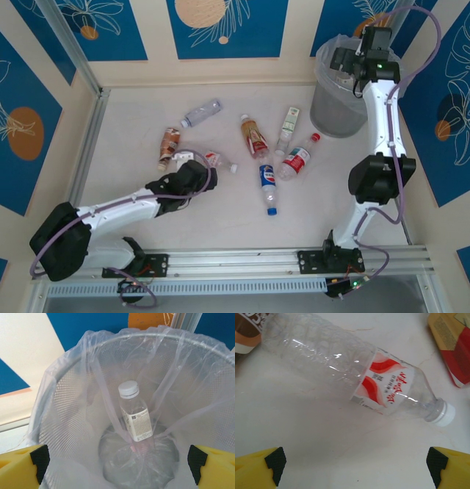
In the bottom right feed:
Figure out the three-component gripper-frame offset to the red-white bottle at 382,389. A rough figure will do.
right: 3 cm, up: 2 cm, forward: 6 cm
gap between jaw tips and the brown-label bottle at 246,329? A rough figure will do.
17 cm
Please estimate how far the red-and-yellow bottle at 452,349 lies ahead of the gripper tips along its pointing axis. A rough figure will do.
17 cm
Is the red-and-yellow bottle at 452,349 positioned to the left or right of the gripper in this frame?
right
